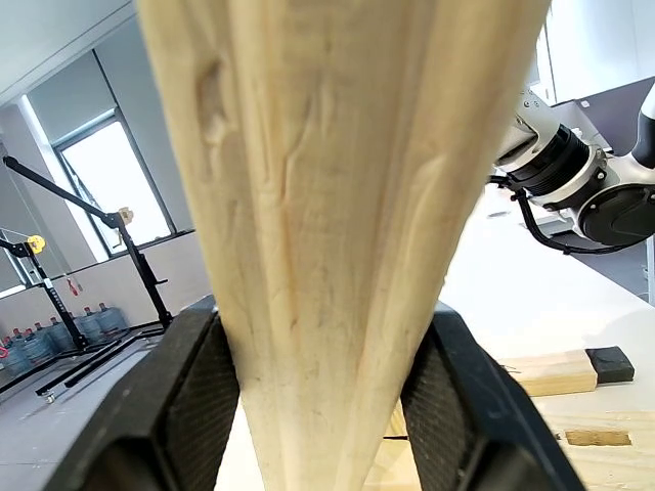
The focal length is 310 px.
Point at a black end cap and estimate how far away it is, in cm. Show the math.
Pixel: (612, 367)
Endpoints: (608, 346), (612, 382)
Span in pixels = √((612 − 608)² + (382 − 346)²) = 36 px
Real span ≈ 3.3 cm
Depth = focal length × real span / span in pixels = 310 × 3.3 / 36 = 28.4 cm
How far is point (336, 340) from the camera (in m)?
0.065
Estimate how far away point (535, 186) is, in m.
0.303
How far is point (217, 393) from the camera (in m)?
0.070
